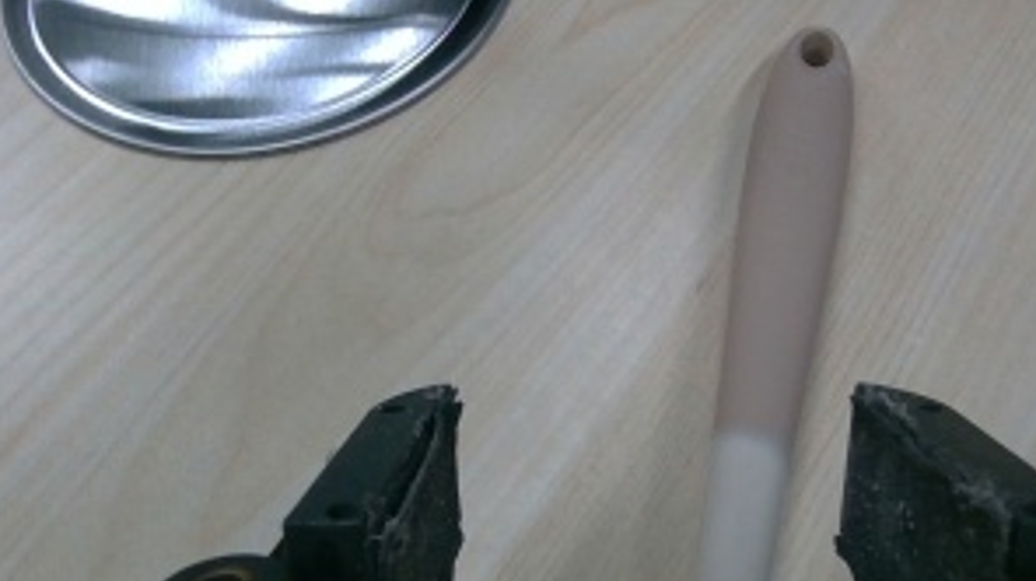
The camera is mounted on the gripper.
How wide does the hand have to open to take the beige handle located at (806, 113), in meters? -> Best guess: 0.022 meters.
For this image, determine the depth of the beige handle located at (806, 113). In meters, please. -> Depth: 0.191 meters.
